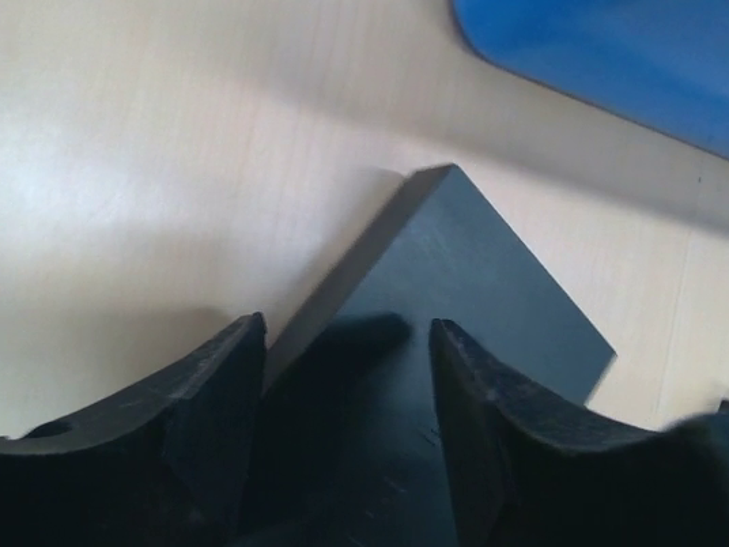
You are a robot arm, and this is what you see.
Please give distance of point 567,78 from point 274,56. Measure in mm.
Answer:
102 millimeters.
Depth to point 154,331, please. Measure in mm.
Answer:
154 millimeters.
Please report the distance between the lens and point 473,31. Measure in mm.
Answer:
180 millimeters.
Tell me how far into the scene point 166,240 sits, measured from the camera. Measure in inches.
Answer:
6.1 inches.
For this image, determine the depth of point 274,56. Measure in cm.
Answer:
16.5 centimeters.
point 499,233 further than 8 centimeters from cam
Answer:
Yep.
